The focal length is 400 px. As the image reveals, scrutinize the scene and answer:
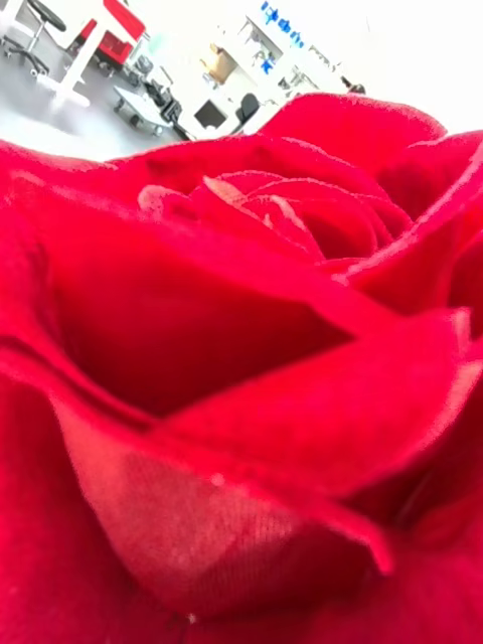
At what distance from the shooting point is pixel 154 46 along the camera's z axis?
15.868 feet

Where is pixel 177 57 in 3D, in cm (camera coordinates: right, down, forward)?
(-75.7, -325.0, 479.4)

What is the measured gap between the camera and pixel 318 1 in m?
4.174

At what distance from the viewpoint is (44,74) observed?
139.26 inches

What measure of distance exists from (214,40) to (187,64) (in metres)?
0.417

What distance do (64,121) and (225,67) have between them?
2363 millimetres

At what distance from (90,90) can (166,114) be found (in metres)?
3.057

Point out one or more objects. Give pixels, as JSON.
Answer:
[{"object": "red rose", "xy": [243, 382]}]

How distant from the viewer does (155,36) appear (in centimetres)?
480.4

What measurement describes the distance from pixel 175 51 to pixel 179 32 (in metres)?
0.210

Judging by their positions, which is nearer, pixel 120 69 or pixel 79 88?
pixel 79 88

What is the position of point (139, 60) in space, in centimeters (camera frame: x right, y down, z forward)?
(-126.0, -330.2, 492.5)

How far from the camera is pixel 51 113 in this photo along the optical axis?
10.424 feet

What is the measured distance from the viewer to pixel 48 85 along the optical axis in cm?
348.3

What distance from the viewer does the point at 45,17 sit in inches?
130.34

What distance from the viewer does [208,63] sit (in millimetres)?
4714
